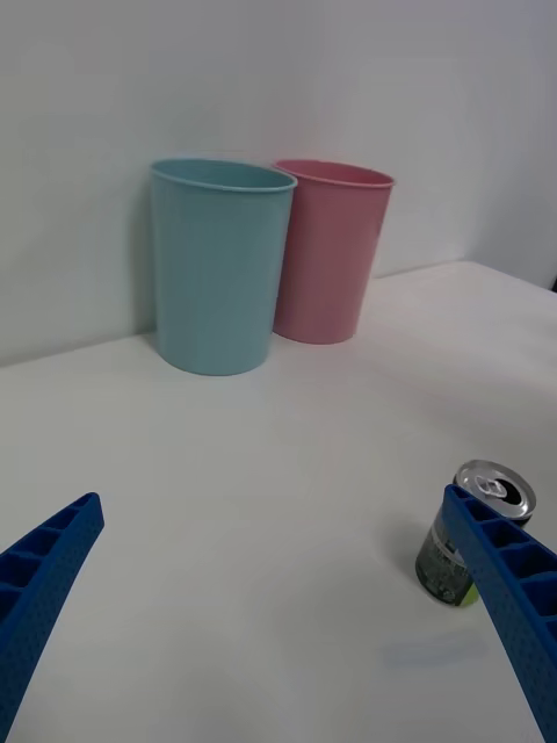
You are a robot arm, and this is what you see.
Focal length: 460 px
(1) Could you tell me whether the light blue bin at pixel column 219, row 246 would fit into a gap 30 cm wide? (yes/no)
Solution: yes
